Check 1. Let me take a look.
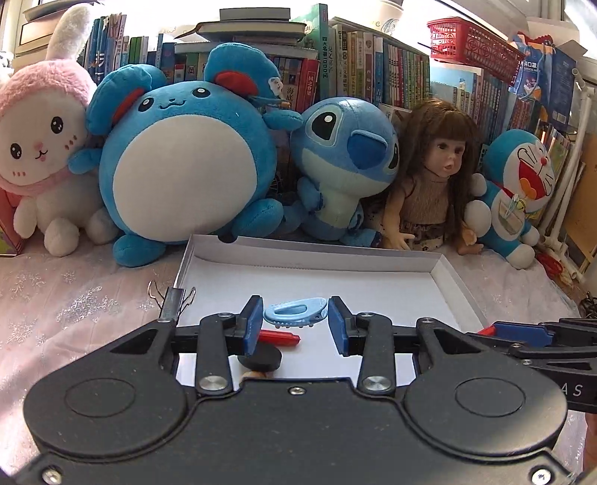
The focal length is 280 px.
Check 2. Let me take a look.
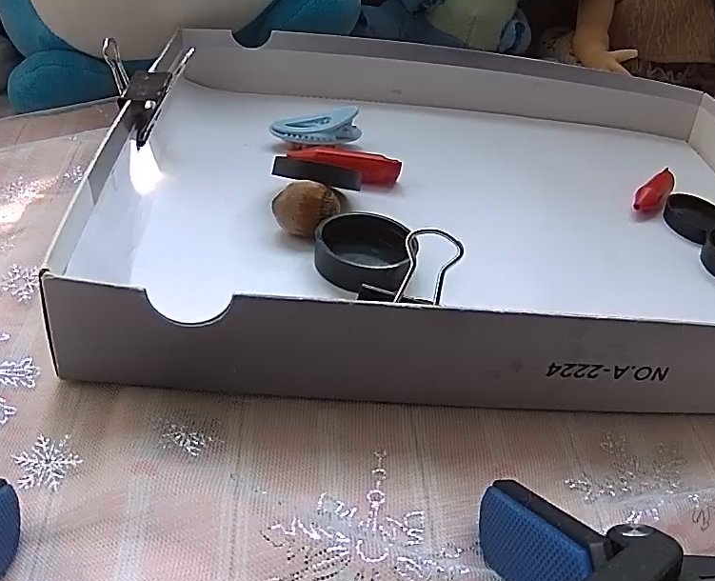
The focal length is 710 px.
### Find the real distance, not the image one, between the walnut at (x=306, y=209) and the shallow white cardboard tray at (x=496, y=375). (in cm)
9.2

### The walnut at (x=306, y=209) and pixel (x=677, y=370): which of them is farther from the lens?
walnut at (x=306, y=209)

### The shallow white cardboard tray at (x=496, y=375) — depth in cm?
17.9

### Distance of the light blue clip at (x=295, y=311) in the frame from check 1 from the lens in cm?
15.6

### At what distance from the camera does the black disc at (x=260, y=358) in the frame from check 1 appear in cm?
18.8

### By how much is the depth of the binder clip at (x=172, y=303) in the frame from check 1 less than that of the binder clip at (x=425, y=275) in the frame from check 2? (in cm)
4.9

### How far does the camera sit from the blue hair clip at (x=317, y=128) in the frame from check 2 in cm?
29.7

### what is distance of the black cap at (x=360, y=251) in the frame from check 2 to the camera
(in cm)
23.2

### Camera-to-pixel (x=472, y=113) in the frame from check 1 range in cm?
40.5

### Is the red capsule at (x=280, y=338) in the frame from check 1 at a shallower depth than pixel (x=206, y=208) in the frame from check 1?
Yes

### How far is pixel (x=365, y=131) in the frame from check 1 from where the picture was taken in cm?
28.2

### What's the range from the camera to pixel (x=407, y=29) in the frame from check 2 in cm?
39.8

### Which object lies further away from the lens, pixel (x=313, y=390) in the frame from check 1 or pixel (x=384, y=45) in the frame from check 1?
pixel (x=384, y=45) in the frame from check 1

